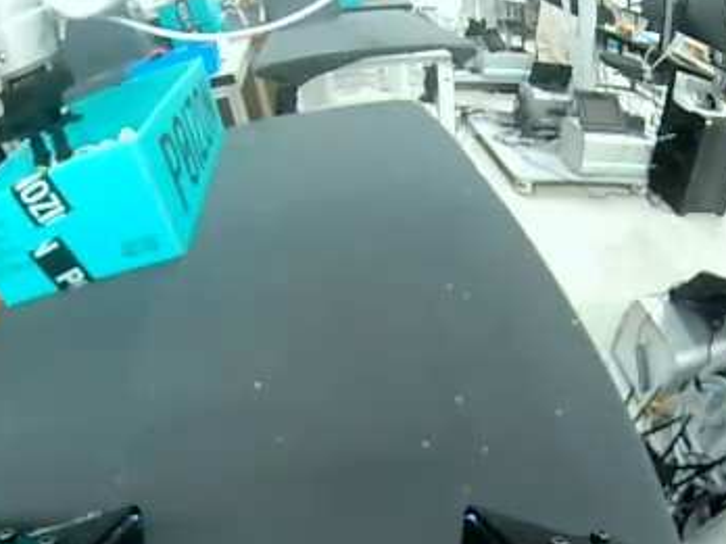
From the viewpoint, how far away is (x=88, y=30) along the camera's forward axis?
1.24 m

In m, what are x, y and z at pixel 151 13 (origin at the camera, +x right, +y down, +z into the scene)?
(-0.804, -1.139, 1.466)

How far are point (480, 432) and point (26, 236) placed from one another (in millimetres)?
509

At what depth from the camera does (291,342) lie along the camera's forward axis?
36.5 centimetres

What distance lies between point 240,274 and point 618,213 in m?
1.88

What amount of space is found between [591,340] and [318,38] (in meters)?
1.55

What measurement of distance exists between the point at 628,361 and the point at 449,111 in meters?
0.96

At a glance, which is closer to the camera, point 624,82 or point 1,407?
point 1,407

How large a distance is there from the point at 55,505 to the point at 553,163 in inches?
84.72

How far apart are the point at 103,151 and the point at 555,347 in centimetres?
45.1

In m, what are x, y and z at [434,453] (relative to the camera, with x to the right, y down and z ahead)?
(0.051, 0.120, 0.278)

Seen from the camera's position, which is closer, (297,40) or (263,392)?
(263,392)

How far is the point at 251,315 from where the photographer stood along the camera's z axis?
0.39m

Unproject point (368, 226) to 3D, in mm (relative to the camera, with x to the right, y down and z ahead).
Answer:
(6, -51, 486)

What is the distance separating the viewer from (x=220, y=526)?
244 mm

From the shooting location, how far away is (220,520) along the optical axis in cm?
24.7

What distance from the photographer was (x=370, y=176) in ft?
1.89

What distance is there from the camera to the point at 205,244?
1.608ft

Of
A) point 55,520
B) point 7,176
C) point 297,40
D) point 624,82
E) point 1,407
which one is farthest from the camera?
point 624,82

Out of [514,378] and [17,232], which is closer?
[514,378]

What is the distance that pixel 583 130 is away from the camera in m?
1.73

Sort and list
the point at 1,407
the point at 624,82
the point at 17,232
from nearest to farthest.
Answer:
1. the point at 1,407
2. the point at 17,232
3. the point at 624,82

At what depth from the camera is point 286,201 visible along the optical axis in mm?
544
